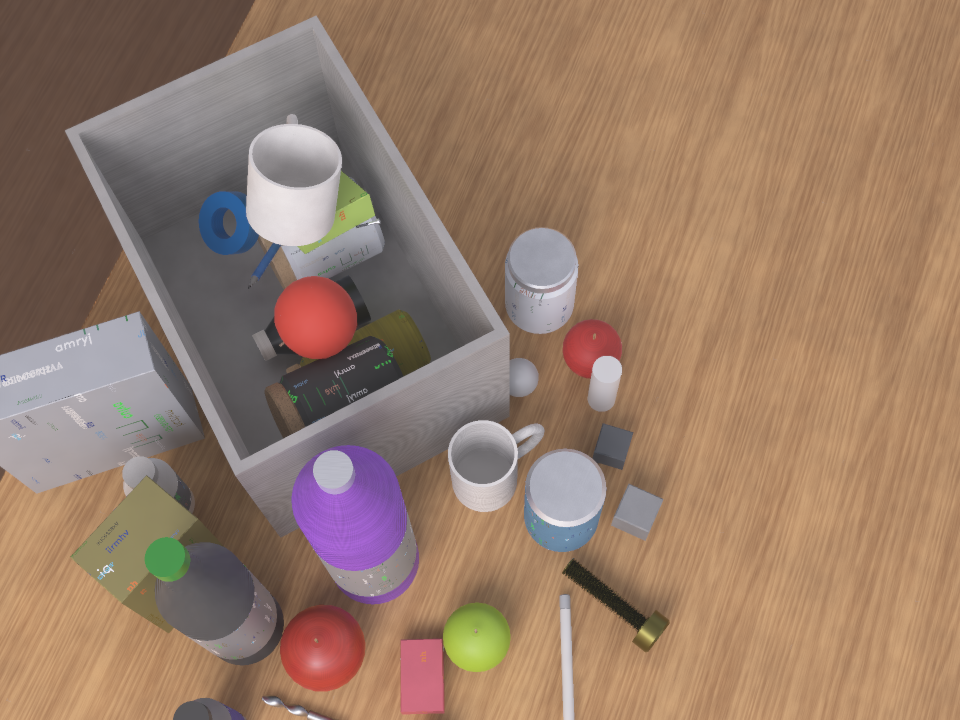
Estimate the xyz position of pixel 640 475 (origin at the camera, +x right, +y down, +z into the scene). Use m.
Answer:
(0.161, 0.116, 1.251)

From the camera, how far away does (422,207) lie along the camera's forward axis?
1119 mm

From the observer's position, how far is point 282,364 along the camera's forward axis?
1.300 m

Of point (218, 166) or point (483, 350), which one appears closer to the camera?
point (483, 350)

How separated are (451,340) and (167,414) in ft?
0.989

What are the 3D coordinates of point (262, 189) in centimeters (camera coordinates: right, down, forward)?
(-19.5, -15.3, 111.7)

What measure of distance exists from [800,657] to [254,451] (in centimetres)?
57.2

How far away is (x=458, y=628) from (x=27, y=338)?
4.794ft

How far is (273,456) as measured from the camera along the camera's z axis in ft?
3.406

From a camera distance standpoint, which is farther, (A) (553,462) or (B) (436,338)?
(B) (436,338)

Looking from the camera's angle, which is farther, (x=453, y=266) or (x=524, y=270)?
(x=524, y=270)

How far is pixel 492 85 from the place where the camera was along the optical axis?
4.671 feet

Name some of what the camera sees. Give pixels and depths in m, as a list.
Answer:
- can [563, 499]: 1.131 m
- box [91, 403]: 1.111 m

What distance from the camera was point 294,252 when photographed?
125.6 centimetres

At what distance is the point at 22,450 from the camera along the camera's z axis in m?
1.152

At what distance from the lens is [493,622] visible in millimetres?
1147

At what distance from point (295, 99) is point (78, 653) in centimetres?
58.9

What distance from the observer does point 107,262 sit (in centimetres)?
237.3
